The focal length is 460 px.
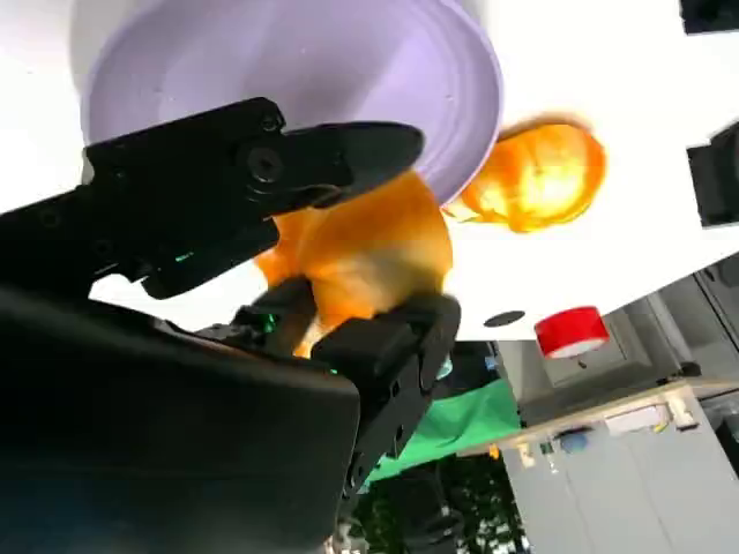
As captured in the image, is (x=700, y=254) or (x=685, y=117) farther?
(x=700, y=254)

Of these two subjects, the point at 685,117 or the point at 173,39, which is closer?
the point at 173,39

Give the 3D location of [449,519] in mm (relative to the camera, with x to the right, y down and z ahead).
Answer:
(398, 1194, 2241)

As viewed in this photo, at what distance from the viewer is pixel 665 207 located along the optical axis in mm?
407

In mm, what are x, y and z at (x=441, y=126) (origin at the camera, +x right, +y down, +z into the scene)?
(39, -84, 244)

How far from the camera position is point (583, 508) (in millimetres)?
2211

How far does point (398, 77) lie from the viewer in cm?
21.8

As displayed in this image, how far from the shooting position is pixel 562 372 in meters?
2.023

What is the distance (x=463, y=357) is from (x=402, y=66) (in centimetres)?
96.8

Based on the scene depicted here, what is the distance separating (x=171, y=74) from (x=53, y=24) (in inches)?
1.67

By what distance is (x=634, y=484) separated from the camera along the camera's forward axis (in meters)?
1.975

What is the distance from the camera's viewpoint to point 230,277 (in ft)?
1.247

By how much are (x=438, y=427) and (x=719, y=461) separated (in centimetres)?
136.5

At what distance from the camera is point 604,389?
185.9 cm

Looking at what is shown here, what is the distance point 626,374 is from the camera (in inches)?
70.43

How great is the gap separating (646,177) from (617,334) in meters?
1.716

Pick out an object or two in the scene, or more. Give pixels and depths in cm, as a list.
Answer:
- plate [300, 68]: 20.7 cm

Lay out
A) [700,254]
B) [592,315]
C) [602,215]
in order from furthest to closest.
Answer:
[592,315], [700,254], [602,215]
